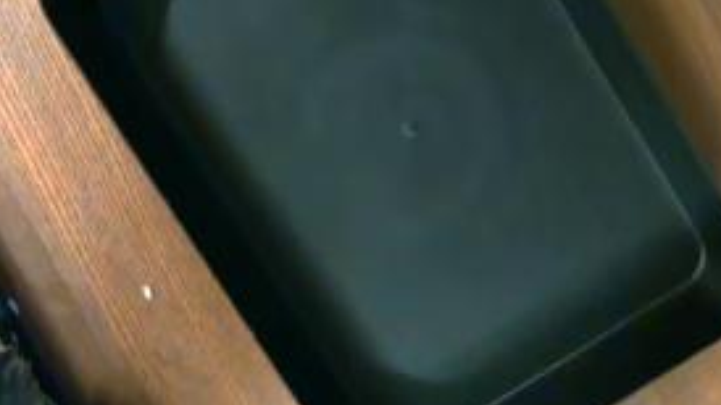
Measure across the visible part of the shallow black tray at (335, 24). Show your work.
Actual size: about 19.6 cm
Edges: (202, 252), (604, 5)
Size in pixels = sqrt((604 - 202)^2 + (252 - 5)^2) = 472 px
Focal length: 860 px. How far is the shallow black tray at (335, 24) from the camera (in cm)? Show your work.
Depth = focal length * actual size / size in pixels = 860 * 19.6 / 472 = 35.7 cm
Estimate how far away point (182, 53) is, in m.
0.361
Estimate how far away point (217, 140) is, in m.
0.365
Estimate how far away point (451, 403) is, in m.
0.379
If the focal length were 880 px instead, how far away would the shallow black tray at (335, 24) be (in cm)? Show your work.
Depth = focal length * actual size / size in pixels = 880 * 19.6 / 472 = 36.5 cm
